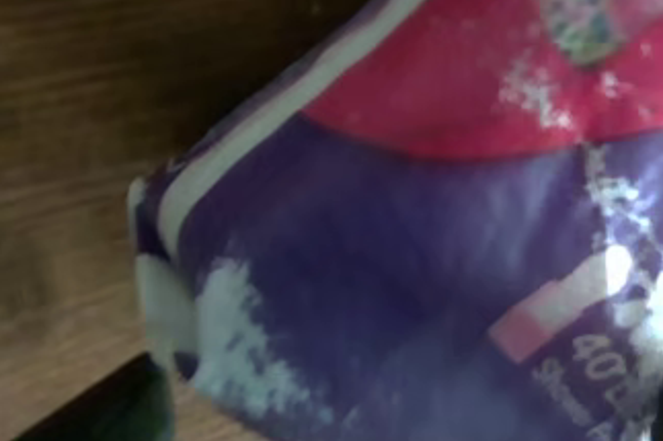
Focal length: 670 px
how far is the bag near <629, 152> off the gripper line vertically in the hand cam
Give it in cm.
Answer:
The TCP, moving up or down in the tool frame to center on the bag near <629, 152>, needs to go 3.5 centimeters up.
